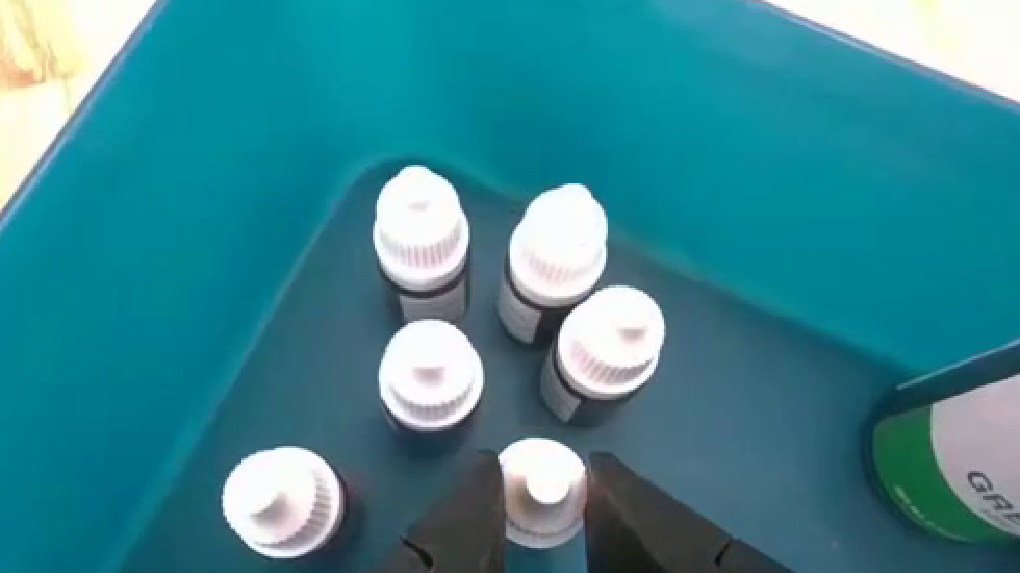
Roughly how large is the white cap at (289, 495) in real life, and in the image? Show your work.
Real size ≈ 1.6 cm
Opposite edges: (245, 541), (324, 461)
Apparent size = sqrt((324 - 245)^2 + (541 - 461)^2) = 112 px
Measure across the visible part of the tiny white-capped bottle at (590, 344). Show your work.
Real size ≈ 1.7 cm
Opposite edges: (565, 319), (637, 391)
Apparent size = sqrt((637 - 565)^2 + (391 - 319)^2) = 102 px
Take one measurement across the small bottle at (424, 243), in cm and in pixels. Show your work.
Real size ≈ 1.7 cm
Opposite edges: (373, 243), (467, 243)
Apparent size = 467 - 373 = 94 px
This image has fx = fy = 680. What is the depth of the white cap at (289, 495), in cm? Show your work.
Depth = focal length * real size / apparent size = 680 * 1.6 / 112 = 9.7 cm
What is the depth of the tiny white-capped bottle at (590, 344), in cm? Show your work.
Depth = focal length * real size / apparent size = 680 * 1.7 / 102 = 11.3 cm
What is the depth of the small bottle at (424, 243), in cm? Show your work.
Depth = focal length * real size / apparent size = 680 * 1.7 / 94 = 12.3 cm
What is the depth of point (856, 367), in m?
0.147
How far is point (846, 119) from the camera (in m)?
0.104
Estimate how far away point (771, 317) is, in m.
0.149
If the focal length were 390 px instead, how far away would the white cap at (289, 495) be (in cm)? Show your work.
Depth = focal length * real size / apparent size = 390 * 1.6 / 112 = 5.6 cm
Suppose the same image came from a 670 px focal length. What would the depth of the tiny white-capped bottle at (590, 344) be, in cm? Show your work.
Depth = focal length * real size / apparent size = 670 * 1.7 / 102 = 11.2 cm
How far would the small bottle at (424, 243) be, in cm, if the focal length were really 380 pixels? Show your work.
Depth = focal length * real size / apparent size = 380 * 1.7 / 94 = 6.9 cm
